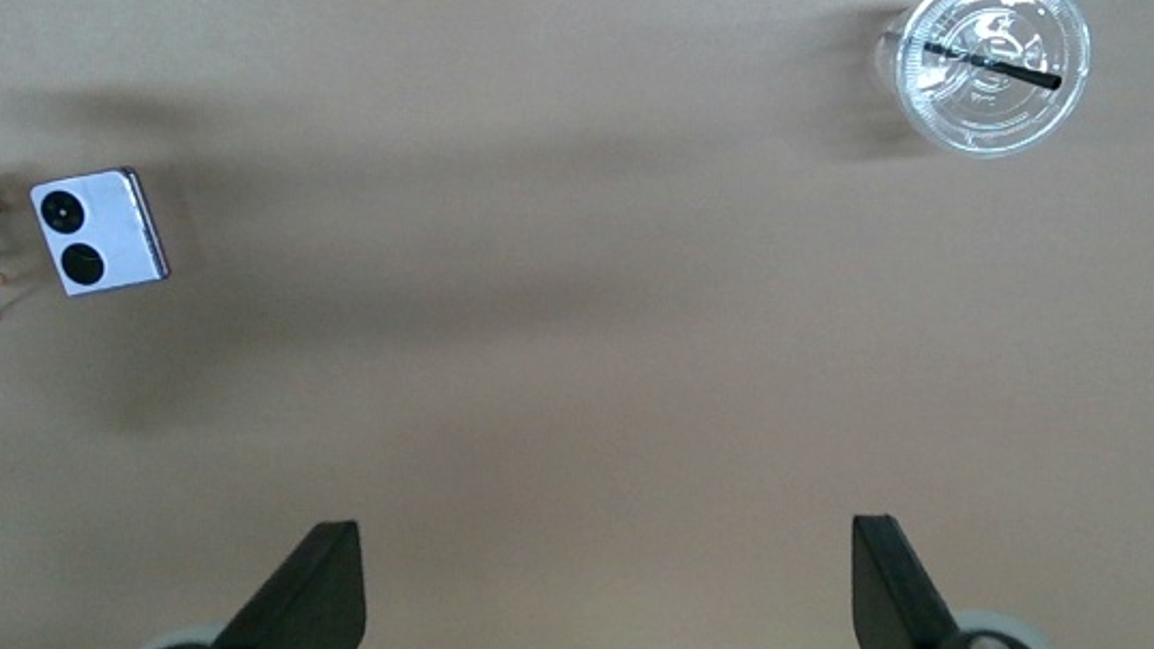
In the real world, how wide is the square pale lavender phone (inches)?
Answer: 3.2 inches
